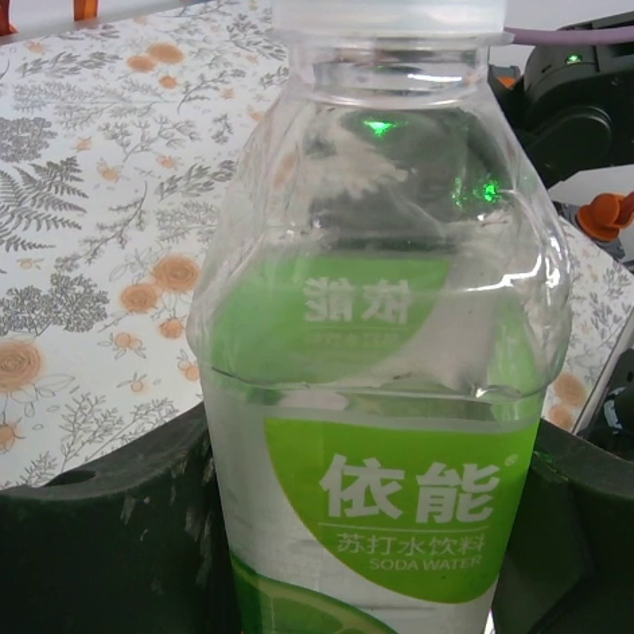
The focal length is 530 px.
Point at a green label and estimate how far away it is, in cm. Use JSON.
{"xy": [413, 506], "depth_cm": 8.2}
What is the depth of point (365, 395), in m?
0.08
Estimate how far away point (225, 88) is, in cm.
63.5
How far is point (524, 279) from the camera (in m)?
0.08
